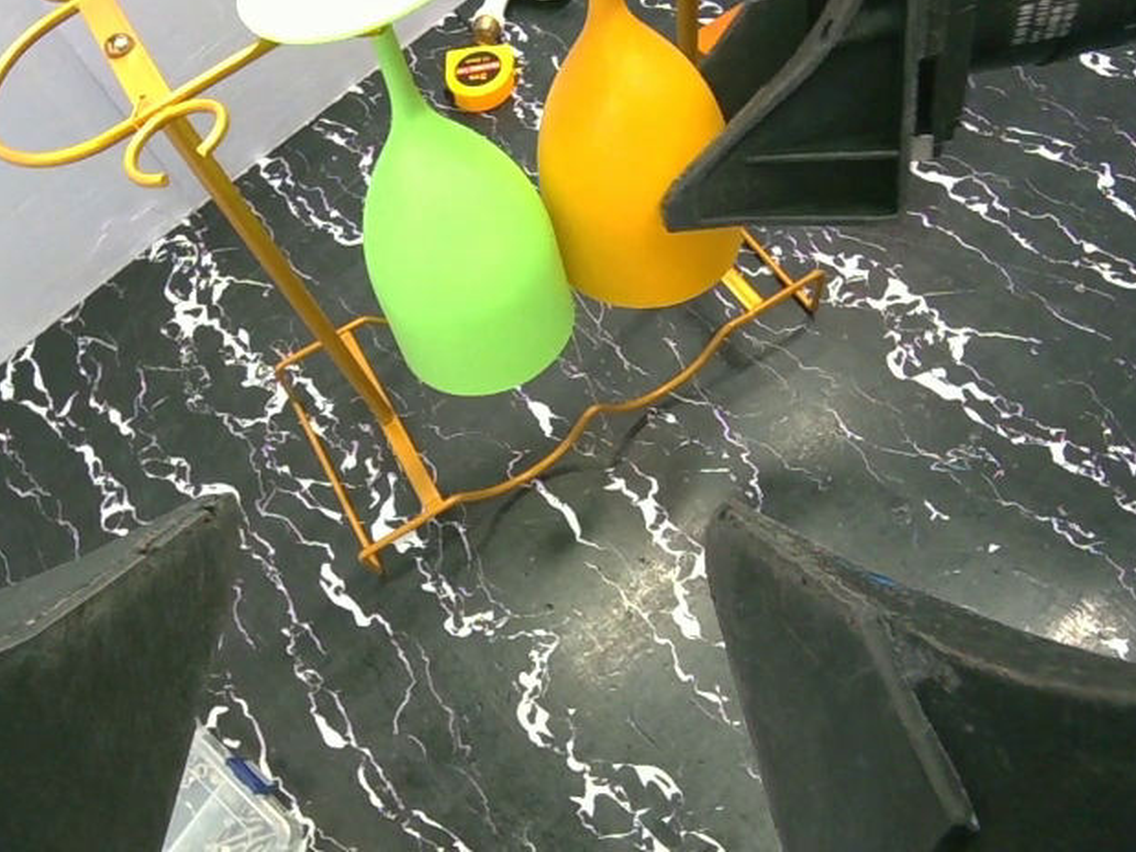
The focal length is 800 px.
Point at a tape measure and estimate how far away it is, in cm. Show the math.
Position in the image: (481, 67)
Endpoints: (446, 78), (514, 78)
Span in the image = 514 - 446 = 68 px
Actual span ≈ 5.7 cm
Depth = focal length · actual span / span in the image = 800 · 5.7 / 68 = 67.1 cm
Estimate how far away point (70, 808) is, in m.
0.091
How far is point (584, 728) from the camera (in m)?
0.455
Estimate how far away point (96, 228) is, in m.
0.635
